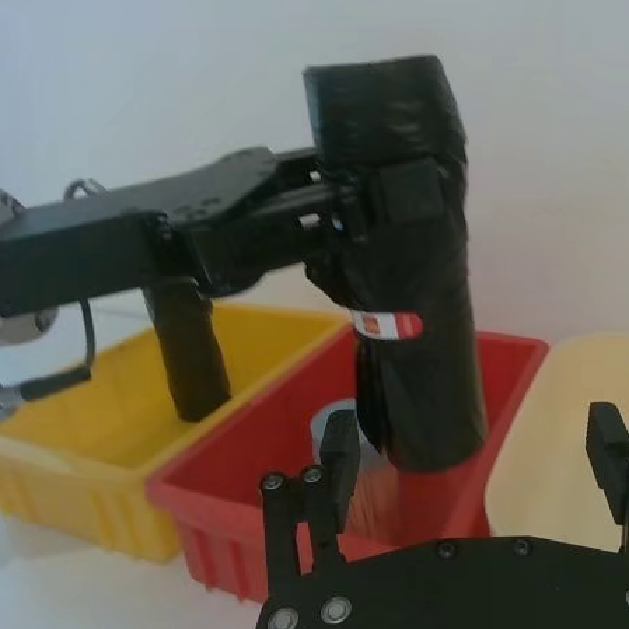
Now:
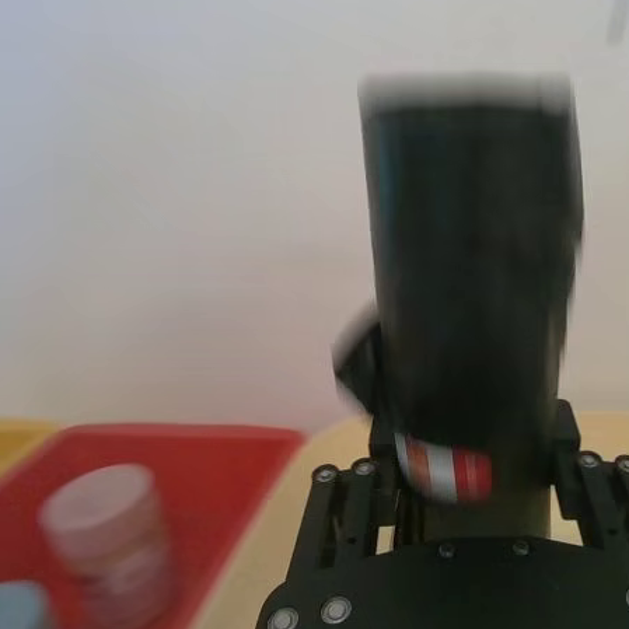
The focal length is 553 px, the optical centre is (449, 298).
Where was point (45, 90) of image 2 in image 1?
[266, 49]
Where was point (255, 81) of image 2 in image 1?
[441, 37]
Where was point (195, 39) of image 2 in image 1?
[393, 3]
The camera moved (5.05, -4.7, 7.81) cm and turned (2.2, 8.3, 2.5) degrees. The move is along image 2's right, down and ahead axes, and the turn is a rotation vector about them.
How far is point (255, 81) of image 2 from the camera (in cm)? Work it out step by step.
In image 1: (441, 37)
Lens distortion: small
Corrected for the turn = (441, 37) rotated by (-2.2, -8.3, -2.5) degrees = (350, 61)
Shift in x = 350 - 255 = 95 px
Pixels from centre = 350 - 449 = -99 px
Depth = (focal length * move right - pixels from centre * move ahead) / shift = (553 * 5.05 - (-99) * 7.81) / 95 = (2792.65 - (-773.19)) / 95 = 3565.84 / 95 = 37.5 cm
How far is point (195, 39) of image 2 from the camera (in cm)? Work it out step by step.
In image 1: (393, 3)
Lens distortion: small
Corrected for the turn = (393, 3) rotated by (-2.2, -8.3, -2.5) degrees = (300, 27)
Shift in x = 300 - 195 = 105 px
Pixels from centre = 300 - 449 = -149 px
Depth = (focal length * move right - pixels from centre * move ahead) / shift = (553 * 5.05 - (-149) * 7.81) / 105 = (2792.65 - (-1163.69)) / 105 = 3956.34 / 105 = 37.7 cm
